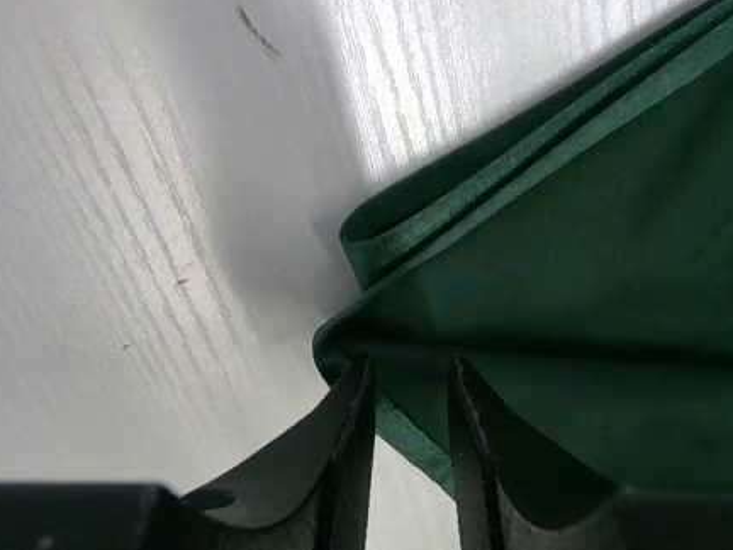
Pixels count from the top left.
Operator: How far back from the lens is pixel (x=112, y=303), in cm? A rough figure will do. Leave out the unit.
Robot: 15
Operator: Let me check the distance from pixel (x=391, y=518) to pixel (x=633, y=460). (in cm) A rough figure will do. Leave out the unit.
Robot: 7
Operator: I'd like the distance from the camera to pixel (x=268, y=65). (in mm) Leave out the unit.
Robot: 132
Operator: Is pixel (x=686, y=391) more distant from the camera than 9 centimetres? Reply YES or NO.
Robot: YES
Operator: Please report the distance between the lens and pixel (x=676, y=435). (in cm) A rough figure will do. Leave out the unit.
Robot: 19
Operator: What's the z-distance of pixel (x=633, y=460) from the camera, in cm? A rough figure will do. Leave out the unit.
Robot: 19
